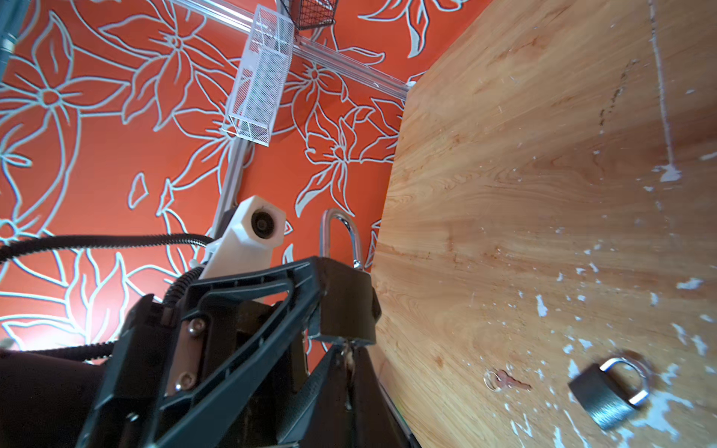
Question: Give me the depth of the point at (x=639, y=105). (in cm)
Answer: 22.4 centimeters

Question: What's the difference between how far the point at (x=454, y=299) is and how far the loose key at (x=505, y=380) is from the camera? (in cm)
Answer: 10.2 centimeters

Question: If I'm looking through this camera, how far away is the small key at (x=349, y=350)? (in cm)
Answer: 9.0 centimeters

